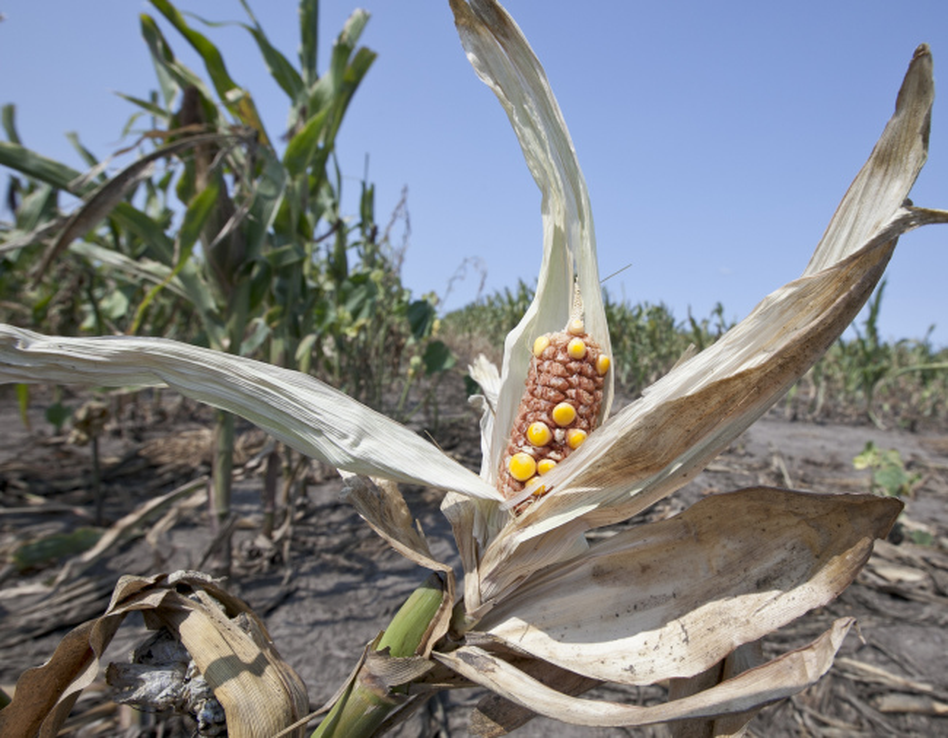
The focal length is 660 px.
Question: narrower than 6 centimetres, the small green plant located at (887,471)?
Answer: No.

Question: Determine the physical width of the dried husk located at (693,584). (Unit: centimetres) Round it. Tell me briefly.
Answer: Around 7 centimetres across.

Question: Work out whether the dried husk located at (693,584) or the small green plant located at (887,471) is the more distant one. Answer in a sentence.
Answer: I'd go with the small green plant.

Question: What's the camera's distance to the brown dried leaf located at (681,709), in centimetres? Round it. Tell me briefly.
Answer: Looks like 25 centimetres.

Question: Okay, and how long is the dried husk located at (693,584), in centimetres? Round it. Answer in a sentence.
Answer: It measures roughly 20 centimetres.

